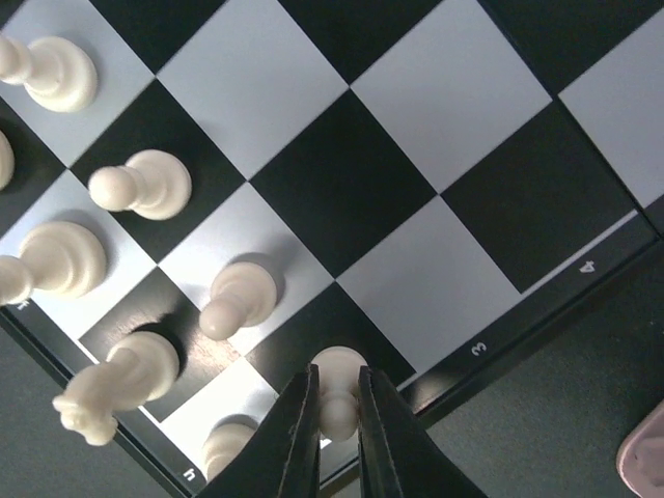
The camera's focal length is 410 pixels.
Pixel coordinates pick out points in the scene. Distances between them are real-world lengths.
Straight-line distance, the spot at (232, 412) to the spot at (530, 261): 0.08 metres.
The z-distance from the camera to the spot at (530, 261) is 0.09 metres.
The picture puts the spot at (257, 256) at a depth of 0.10 metres.
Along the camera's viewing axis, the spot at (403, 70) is 0.09 metres out.
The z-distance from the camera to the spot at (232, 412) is 0.11 metres.
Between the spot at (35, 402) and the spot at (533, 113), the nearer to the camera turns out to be the spot at (533, 113).
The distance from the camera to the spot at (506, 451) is 0.12 metres.
